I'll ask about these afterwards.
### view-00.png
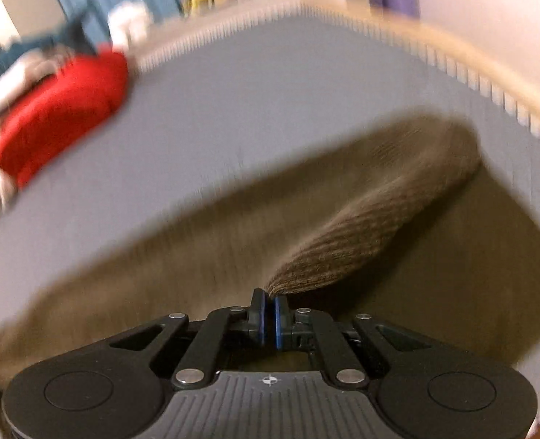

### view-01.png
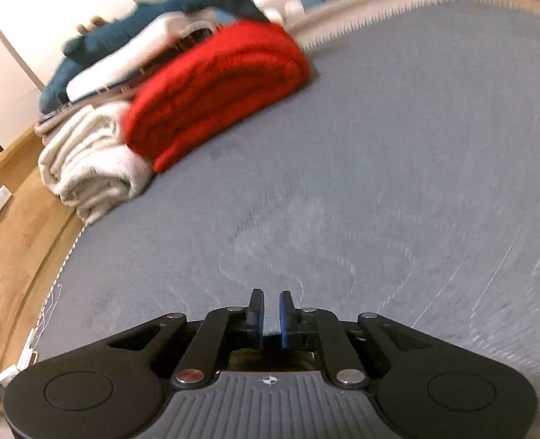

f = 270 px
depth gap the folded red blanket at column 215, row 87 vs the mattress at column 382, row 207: 0.391 m
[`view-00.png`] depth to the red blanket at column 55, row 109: 0.611 m
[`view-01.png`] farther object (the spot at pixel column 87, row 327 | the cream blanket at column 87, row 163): the cream blanket at column 87, row 163
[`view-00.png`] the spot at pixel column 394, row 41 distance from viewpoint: 0.566 m
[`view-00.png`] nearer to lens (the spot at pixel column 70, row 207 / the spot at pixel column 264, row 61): the spot at pixel column 70, row 207
